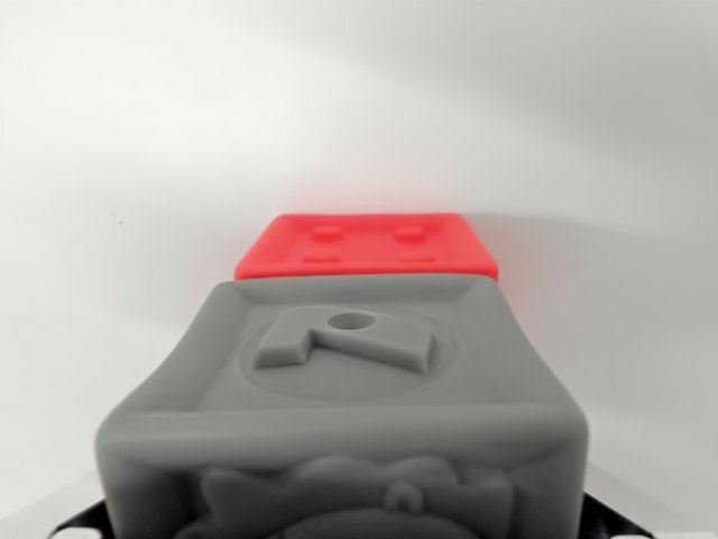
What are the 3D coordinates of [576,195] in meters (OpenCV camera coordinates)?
(0.060, -0.022, 0.164)

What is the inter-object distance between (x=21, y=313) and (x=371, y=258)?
0.396 feet

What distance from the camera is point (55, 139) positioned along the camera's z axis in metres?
0.16

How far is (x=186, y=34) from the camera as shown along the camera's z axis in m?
0.15

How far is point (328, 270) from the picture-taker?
119 mm

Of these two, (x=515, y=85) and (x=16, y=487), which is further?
(x=16, y=487)

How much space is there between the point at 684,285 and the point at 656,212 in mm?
25

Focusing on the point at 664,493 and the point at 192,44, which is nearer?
the point at 192,44

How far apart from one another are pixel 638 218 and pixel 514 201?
0.119 ft

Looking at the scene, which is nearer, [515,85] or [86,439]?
[515,85]

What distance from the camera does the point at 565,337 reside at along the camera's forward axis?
176mm

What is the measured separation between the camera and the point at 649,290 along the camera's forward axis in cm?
17.1

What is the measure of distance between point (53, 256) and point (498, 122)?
137 mm

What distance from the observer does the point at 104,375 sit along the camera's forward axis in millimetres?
182

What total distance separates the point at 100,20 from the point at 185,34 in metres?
0.02

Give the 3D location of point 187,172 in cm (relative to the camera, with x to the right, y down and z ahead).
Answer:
(-5.2, -2.9, 16.5)

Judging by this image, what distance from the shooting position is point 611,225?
16.6cm

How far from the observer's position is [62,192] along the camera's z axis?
16.7 cm

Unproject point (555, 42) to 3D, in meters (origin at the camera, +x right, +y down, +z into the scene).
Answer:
(0.050, -0.061, 0.153)

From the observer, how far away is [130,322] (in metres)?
0.18
